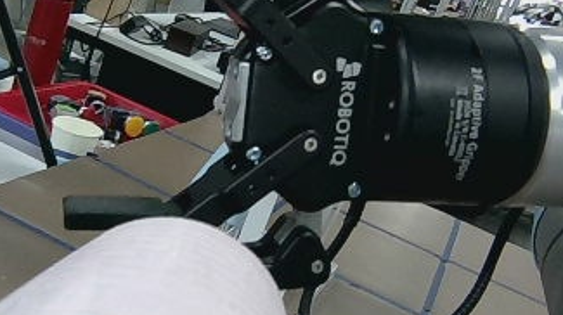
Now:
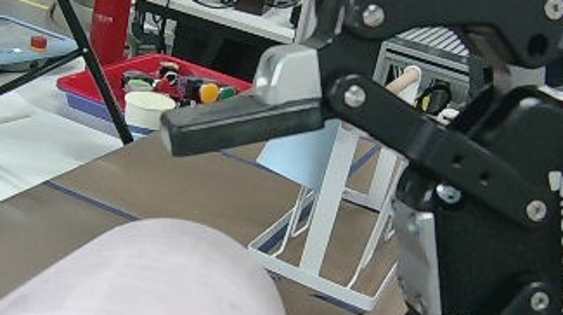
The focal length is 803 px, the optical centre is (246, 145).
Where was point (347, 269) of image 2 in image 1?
hidden
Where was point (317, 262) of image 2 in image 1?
hidden
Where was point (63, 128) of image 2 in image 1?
out of view
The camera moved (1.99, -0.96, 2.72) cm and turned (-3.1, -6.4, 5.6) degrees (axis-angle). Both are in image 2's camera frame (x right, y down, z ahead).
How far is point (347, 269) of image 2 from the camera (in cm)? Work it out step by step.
Same point in image 1: hidden, so can't triangulate
Depth by eye ≈ 80.2 cm
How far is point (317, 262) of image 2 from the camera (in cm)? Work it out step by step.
Same point in image 1: hidden, so can't triangulate
Depth by eye ≈ 74.6 cm
